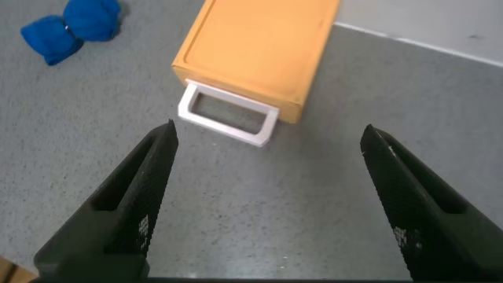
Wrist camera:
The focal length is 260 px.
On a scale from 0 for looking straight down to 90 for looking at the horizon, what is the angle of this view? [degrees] 17
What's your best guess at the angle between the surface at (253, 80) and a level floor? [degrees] 8
